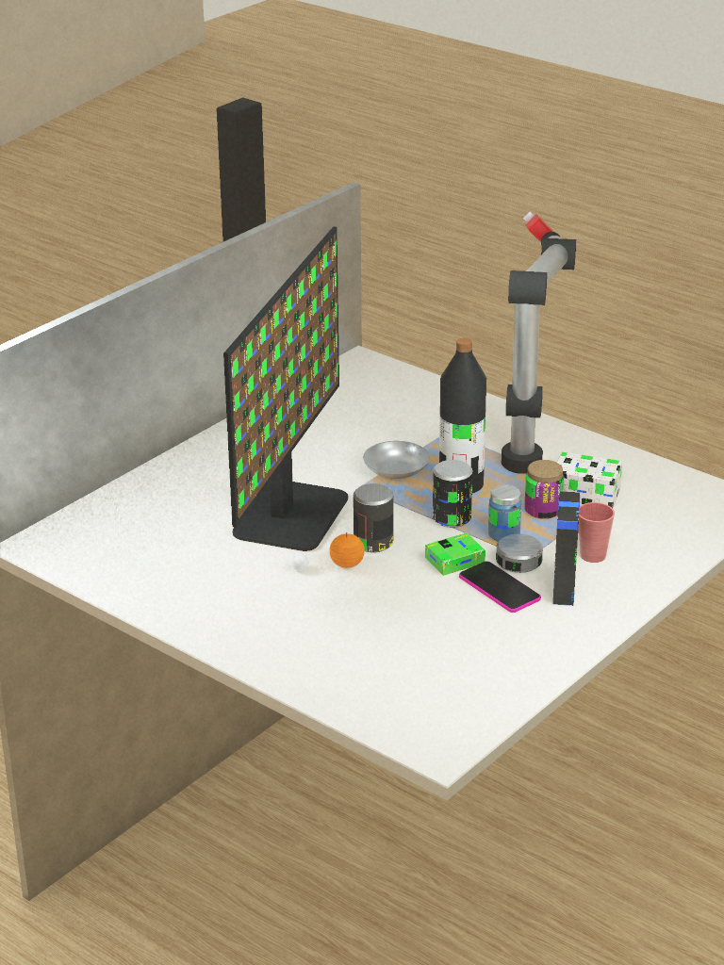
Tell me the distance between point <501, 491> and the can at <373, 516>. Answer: The real-world distance between point <501, 491> and the can at <373, 516> is approximately 0.24 metres.
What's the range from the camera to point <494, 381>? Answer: Relative to the camera, point <494, 381> sits at a depth of 5.97 metres.
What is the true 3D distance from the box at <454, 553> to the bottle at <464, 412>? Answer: The actual distance between the box at <454, 553> and the bottle at <464, 412> is close to 0.30 metres.
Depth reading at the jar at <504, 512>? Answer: Relative to the camera, the jar at <504, 512> sits at a depth of 3.51 metres.
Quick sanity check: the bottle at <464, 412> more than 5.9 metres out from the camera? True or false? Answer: False
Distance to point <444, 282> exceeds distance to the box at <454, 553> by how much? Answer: The extra depth of point <444, 282> over the box at <454, 553> is 3.13 metres.
